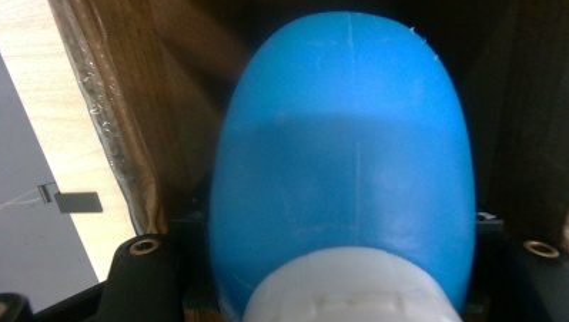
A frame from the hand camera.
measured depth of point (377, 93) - 2.7 in
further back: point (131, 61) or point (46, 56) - point (46, 56)
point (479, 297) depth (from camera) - 3.0 in
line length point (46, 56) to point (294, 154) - 10.5 in
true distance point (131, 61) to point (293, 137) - 1.6 in
